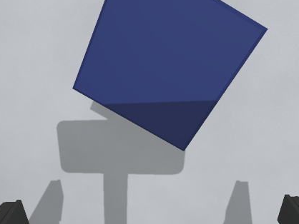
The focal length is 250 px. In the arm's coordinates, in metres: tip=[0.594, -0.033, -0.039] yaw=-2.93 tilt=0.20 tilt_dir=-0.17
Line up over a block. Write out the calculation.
Block: pixel (164, 53)
Where the gripper would land: (167, 156)
Error right in the picture ≈ 0.004 m
Error up in the picture ≈ 0.061 m
Picture right, in the arm's axes = (cos(yaw), sin(yaw)) = (cos(-2.93), sin(-2.93)) = (-0.978, -0.210)
Picture up, in the arm's axes = (-sin(yaw), cos(yaw)) = (0.210, -0.978)
Move = error right × picture right + error up × picture up = 0.004 × (-0.978, -0.210) + 0.061 × (0.210, -0.978) = (0.009, -0.060) m
Goal = tip + move = (0.594, -0.033) + (0.009, -0.060) = (0.603, -0.093) m
Distance to move = √(0.009² + (-0.060)²) = 0.061 m
Lined up before the move (within 0.02 m)? 0.061 ≥ 0.02, so no
